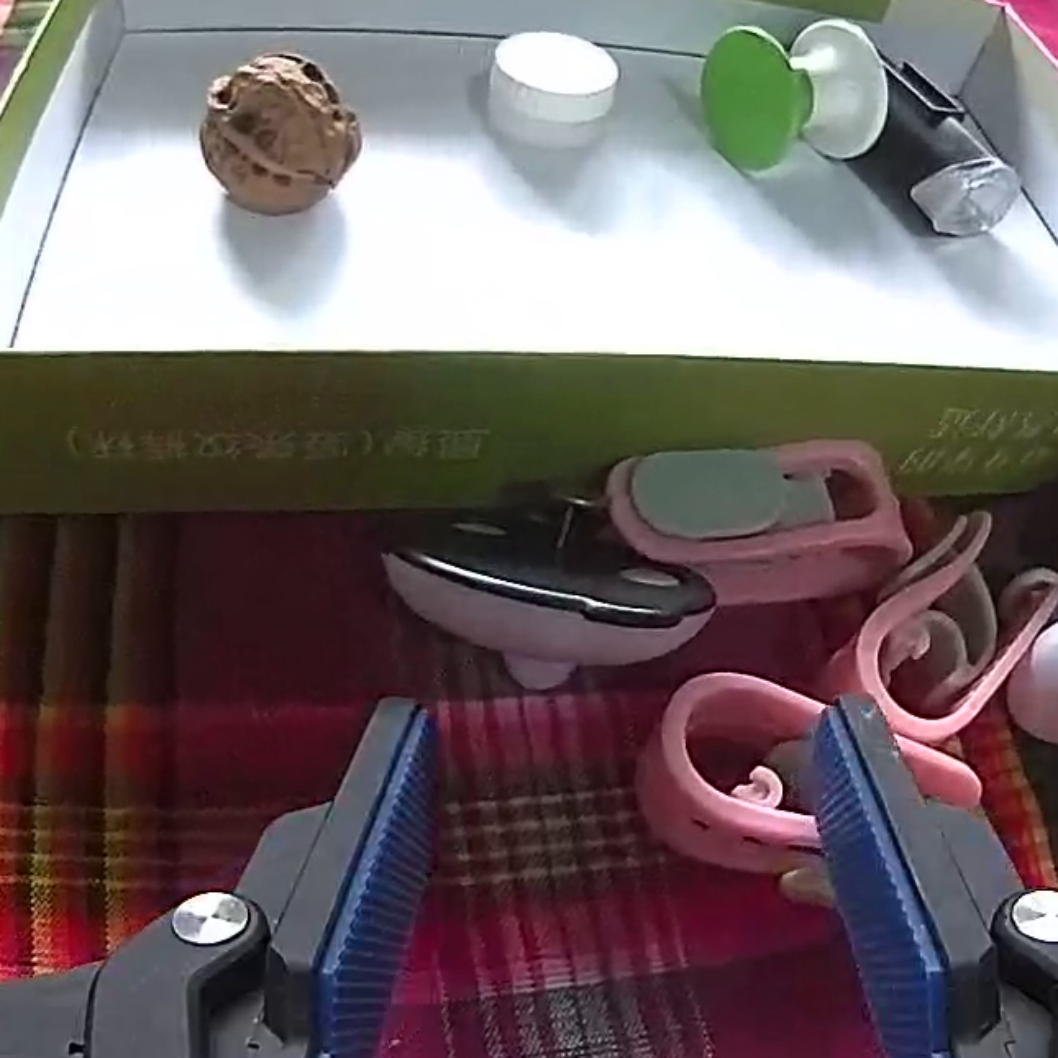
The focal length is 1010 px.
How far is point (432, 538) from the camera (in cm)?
12.6
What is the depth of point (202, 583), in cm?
13.8
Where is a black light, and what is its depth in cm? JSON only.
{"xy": [935, 161], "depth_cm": 21.9}
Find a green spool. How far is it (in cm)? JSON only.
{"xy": [789, 99], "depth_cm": 20.9}
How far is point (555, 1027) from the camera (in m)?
0.113
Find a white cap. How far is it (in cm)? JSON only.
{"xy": [553, 89], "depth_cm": 19.8}
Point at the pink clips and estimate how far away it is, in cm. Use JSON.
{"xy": [758, 796], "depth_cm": 12.2}
